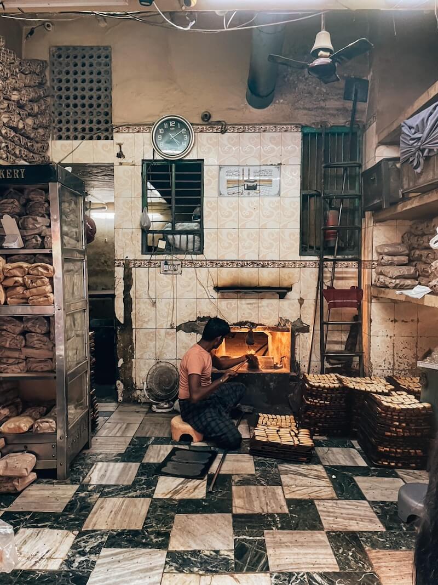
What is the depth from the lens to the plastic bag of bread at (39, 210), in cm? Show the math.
Opposite edges: (26, 208), (49, 210)
Real span across the line of sight ≈ 22.5 cm
Span in the image = √((49 - 26)² + (210 - 208)²) = 23 px
Focal length ≈ 400 px
Distance from the camera = focal length × real span / span in the image = 400 × 22.5 / 23 = 391.3 cm
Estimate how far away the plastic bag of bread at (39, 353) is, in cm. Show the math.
Opposite edges: (21, 352), (53, 354)
Real span across the line of sight ≈ 30.3 cm
Span in the image = √((53 - 21)² + (354 - 352)²) = 32 px
Distance from the camera = focal length × real span / span in the image = 400 × 30.3 / 32 = 378.8 cm
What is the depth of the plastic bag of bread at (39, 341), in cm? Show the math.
Opposite edges: (25, 340), (53, 343)
Real span across the line of sight ≈ 27.2 cm
Span in the image = √((53 - 25)² + (343 - 340)²) = 28 px
Distance from the camera = focal length × real span / span in the image = 400 × 27.2 / 28 = 388.6 cm
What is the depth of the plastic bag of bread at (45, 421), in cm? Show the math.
Opposite edges: (53, 406), (53, 433)
Real span across the line of sight ≈ 24.5 cm
Span in the image = 433 - 406 = 27 px
Distance from the camera = focal length × real span / span in the image = 400 × 24.5 / 27 = 363.0 cm
